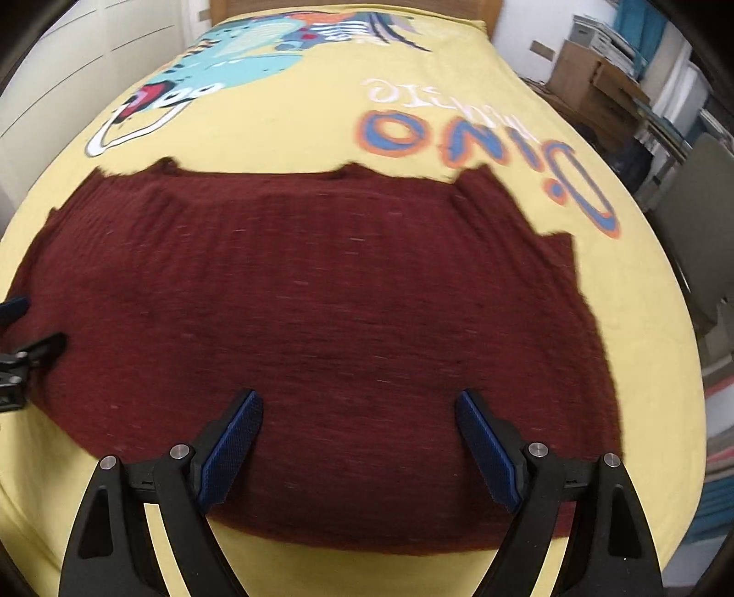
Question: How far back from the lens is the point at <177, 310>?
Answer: It's 131mm away.

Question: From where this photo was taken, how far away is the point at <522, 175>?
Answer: The depth is 237mm.

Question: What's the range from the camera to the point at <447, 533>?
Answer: Estimated at 93mm.

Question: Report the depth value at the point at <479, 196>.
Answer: About 154mm.

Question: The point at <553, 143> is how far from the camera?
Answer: 326mm from the camera.

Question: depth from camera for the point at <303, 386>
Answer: 120mm or so.

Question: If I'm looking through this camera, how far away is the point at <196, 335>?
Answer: It's 126mm away.

